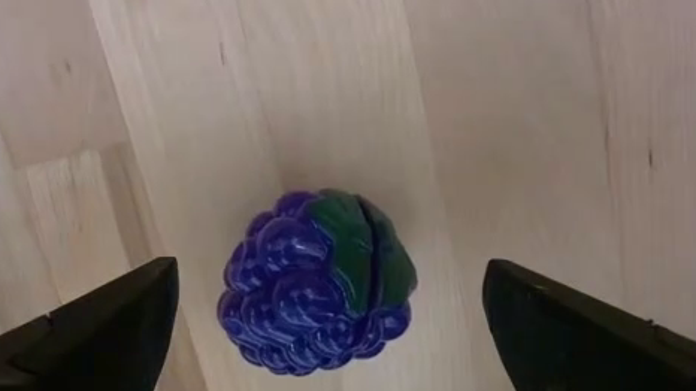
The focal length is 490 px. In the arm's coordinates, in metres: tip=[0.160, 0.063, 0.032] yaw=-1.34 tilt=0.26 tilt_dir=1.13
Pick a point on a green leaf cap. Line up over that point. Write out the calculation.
Green leaf cap: at (351, 254)
Where the gripper would land: (334, 279)
Error right in the picture ≈ 0.004 m
Error up in the picture ≈ 0.004 m
Picture right, in the arm's axes = (cos(yaw), sin(yaw)) = (cos(-1.34), sin(-1.34)) = (0.229, -0.973)
Picture up, in the arm's axes = (-sin(yaw), cos(yaw)) = (0.973, 0.229)
Move = error right × picture right + error up × picture up = 0.004 × (0.229, -0.973) + 0.004 × (0.973, 0.229) = (0.005, -0.003) m
New position = tip + move = (0.160, 0.063) + (0.005, -0.003) = (0.165, 0.060) m
Distance to move = √(0.005² + (-0.003)²) = 0.006 m
Already lined up (within 0.02 m)? 0.006 < 0.02, so yes
